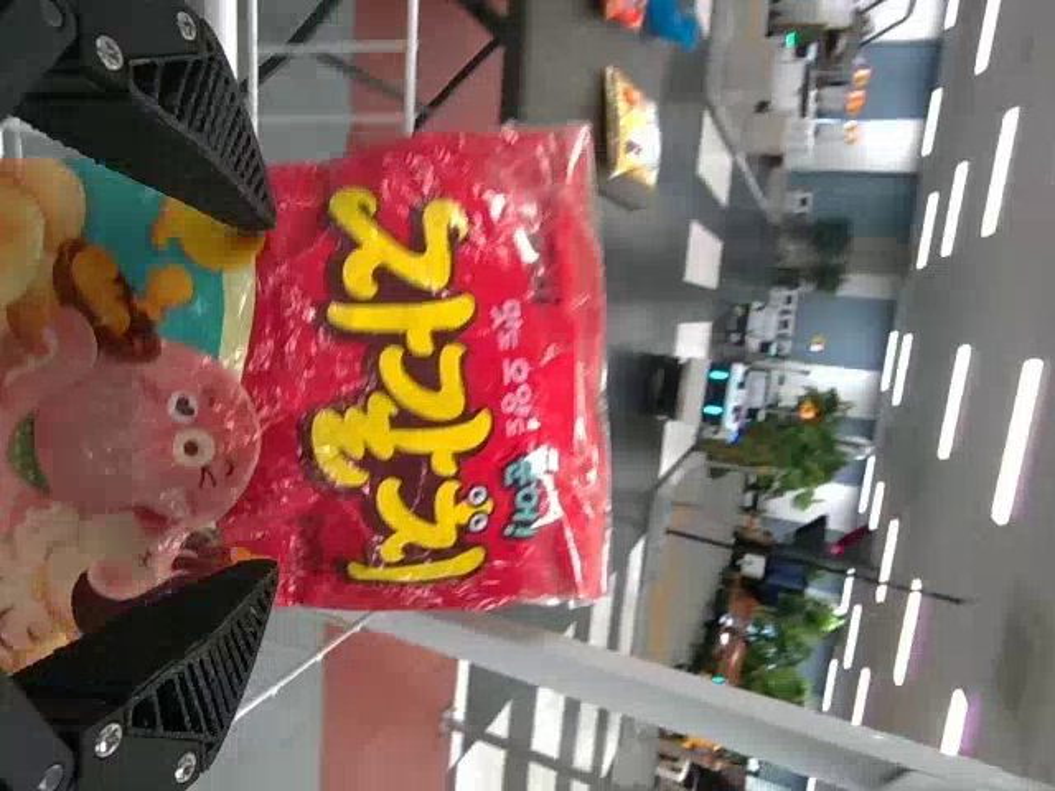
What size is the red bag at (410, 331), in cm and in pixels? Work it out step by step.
Physical size ≈ 15.4 cm
Edges: (405, 140), (418, 606)
Apparent size = sqrt((418 - 405)^2 + (606 - 140)^2) = 466 px
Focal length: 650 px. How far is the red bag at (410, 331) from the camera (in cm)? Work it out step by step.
Distance = focal length * physical size / apparent size = 650 * 15.4 / 466 = 21.5 cm
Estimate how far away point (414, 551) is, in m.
0.21
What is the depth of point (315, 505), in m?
0.19
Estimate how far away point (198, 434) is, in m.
0.17
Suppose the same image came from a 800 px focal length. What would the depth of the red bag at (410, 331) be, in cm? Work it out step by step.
Distance = focal length * physical size / apparent size = 800 * 15.4 / 466 = 26.4 cm
